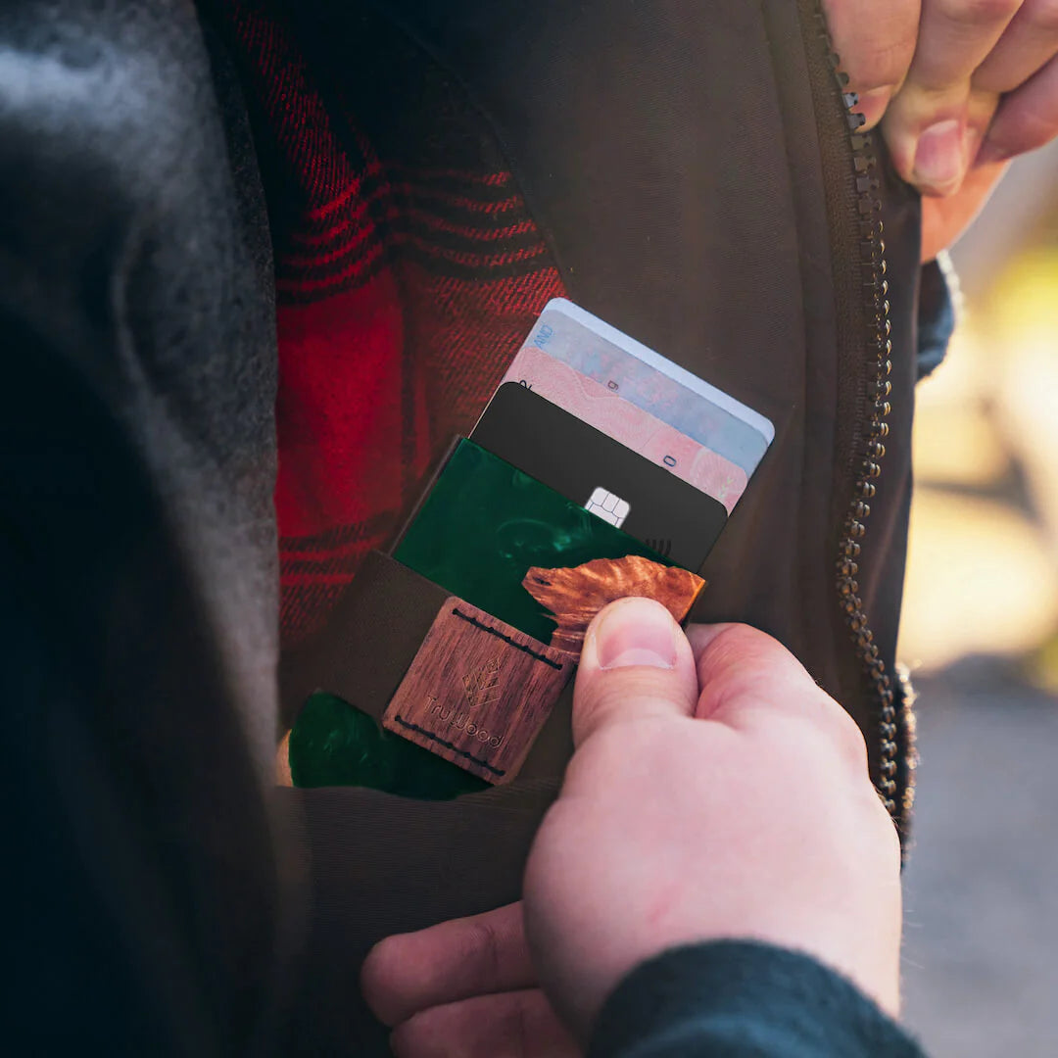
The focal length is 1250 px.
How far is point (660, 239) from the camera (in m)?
0.254
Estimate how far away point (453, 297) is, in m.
0.262
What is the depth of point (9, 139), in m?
0.195
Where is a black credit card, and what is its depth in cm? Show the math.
Location: (601, 475)
Opposite edges: (487, 408), (715, 541)
Size in the image = sqrt((715 - 487)**2 + (541 - 408)**2) = 264 px
True size ~ 5.4 cm
Distance = focal length * true size / size in the image = 1250 * 5.4 / 264 = 25.6 cm
